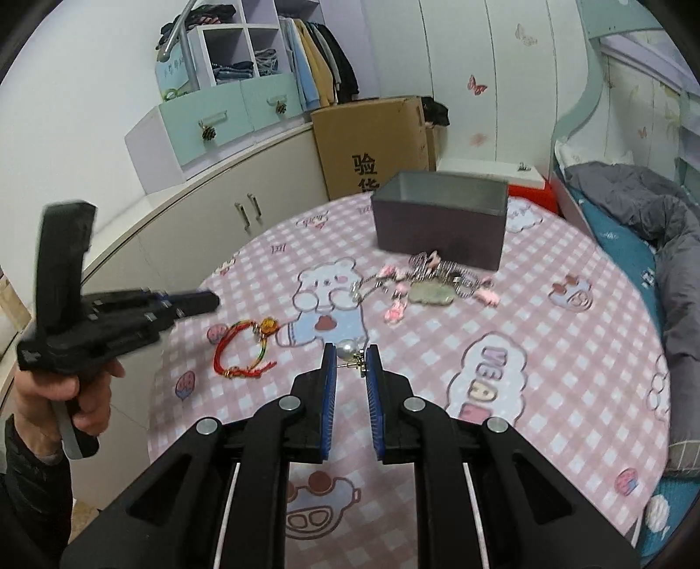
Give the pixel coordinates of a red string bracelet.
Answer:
(245, 350)

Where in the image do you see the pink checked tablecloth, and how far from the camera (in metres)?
(546, 358), 0.168 metres

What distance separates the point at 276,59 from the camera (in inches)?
37.12

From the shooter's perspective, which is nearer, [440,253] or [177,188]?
[440,253]

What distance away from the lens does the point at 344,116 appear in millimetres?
964

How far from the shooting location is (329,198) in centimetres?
131.2

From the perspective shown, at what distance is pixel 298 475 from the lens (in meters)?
0.145

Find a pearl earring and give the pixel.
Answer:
(348, 351)

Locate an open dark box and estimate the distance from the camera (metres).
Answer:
[442, 218], 0.247 metres

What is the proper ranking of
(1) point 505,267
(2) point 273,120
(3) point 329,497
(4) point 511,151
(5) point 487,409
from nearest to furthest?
(3) point 329,497, (5) point 487,409, (1) point 505,267, (2) point 273,120, (4) point 511,151

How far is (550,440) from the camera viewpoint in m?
0.122

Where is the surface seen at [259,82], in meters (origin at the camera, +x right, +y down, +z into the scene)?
(-0.375, -0.842, 0.848)

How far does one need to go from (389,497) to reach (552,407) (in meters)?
0.129

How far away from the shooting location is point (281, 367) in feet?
0.716

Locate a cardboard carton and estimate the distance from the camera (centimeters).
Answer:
(372, 140), 100.2 centimeters

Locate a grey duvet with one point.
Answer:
(647, 210)

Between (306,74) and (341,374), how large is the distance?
4.466 feet

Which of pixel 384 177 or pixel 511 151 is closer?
pixel 384 177

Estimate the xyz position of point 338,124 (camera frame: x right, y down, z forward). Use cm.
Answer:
(-4.4, -67.9, 100.2)

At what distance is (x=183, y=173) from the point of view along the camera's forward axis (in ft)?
2.335

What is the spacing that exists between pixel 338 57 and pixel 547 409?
1715 millimetres

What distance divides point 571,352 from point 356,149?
1.109m

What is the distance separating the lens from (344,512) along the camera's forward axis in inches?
4.81
